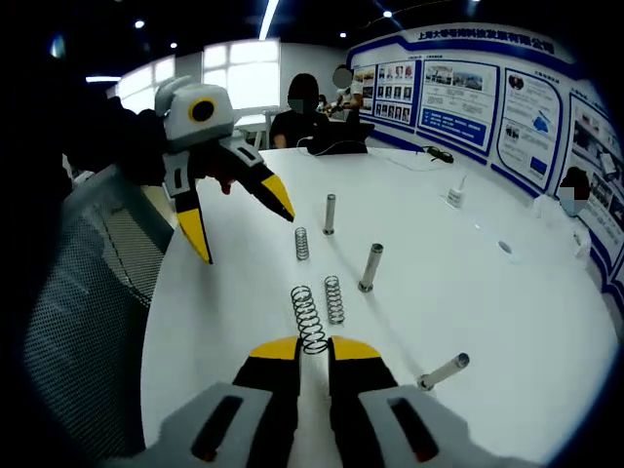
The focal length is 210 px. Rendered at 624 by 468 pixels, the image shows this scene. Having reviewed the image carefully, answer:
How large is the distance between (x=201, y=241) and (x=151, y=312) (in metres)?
0.127

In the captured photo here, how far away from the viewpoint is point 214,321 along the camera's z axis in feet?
0.569

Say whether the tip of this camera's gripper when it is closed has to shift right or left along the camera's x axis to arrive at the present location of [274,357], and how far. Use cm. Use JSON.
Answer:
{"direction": "left", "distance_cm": 2.2}

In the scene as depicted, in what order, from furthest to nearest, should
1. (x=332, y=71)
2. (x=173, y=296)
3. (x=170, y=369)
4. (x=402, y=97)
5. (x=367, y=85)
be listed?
(x=332, y=71)
(x=367, y=85)
(x=402, y=97)
(x=173, y=296)
(x=170, y=369)

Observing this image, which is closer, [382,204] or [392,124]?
[382,204]

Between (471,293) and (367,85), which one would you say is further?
(367,85)

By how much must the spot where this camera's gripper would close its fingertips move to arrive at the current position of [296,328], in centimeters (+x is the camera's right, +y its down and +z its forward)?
(-2.1, 1.8, 5.0)

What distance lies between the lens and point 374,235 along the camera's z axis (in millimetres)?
296

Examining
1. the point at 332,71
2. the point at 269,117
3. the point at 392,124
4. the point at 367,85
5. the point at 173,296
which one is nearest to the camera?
the point at 173,296

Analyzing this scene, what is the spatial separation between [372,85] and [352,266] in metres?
4.072

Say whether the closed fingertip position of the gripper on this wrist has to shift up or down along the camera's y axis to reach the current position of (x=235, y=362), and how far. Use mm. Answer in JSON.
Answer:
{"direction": "down", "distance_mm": 42}

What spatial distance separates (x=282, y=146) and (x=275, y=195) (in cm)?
113.4

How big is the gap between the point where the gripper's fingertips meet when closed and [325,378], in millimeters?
52

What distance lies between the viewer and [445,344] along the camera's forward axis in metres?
0.156

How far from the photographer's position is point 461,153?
68.95 inches

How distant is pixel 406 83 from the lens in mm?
2150

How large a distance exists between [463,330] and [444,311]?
34mm

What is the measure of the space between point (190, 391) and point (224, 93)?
0.272 m

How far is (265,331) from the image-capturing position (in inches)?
6.74

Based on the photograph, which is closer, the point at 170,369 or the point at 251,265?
the point at 170,369

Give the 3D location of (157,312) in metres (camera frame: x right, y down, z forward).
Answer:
(-0.176, 0.080, 0.168)

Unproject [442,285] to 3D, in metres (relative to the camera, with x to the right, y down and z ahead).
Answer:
(0.159, 0.056, 0.219)

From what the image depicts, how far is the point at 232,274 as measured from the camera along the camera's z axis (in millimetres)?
224

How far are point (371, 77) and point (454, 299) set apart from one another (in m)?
4.183

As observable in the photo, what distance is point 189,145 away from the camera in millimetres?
165

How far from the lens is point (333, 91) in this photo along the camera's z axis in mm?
3831

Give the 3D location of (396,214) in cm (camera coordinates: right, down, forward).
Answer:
(14.7, -4.9, 35.0)
